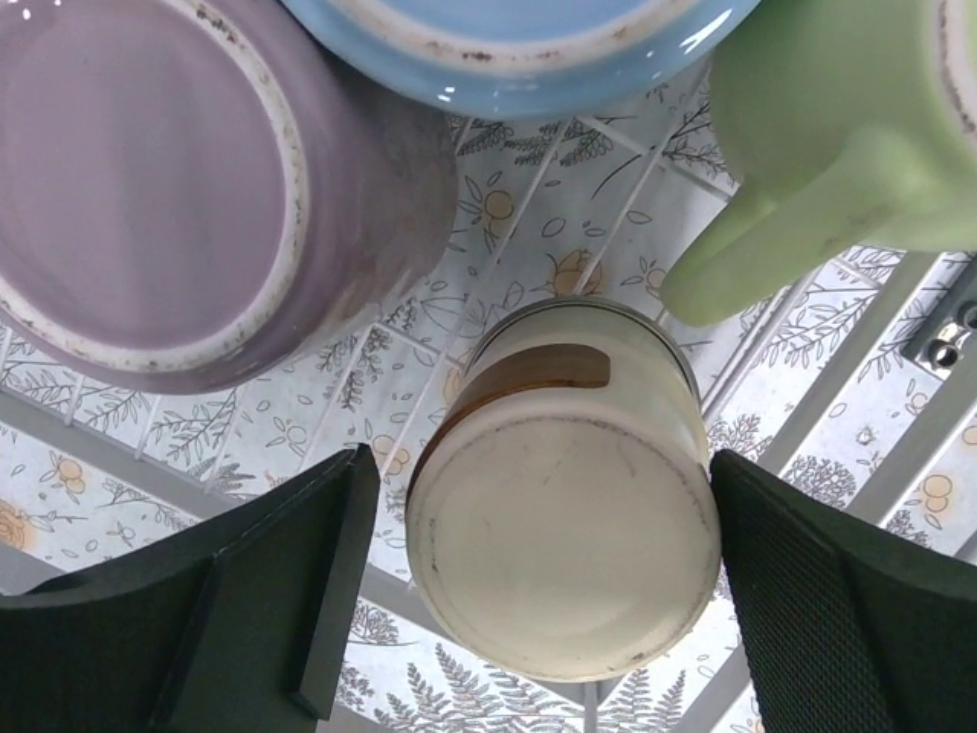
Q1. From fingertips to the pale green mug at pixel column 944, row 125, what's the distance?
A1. roughly 98 millimeters

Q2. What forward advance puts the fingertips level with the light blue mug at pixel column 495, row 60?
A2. roughly 23 millimeters

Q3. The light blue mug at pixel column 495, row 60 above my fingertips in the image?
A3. yes

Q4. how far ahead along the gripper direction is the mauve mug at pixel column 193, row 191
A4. roughly 15 millimeters

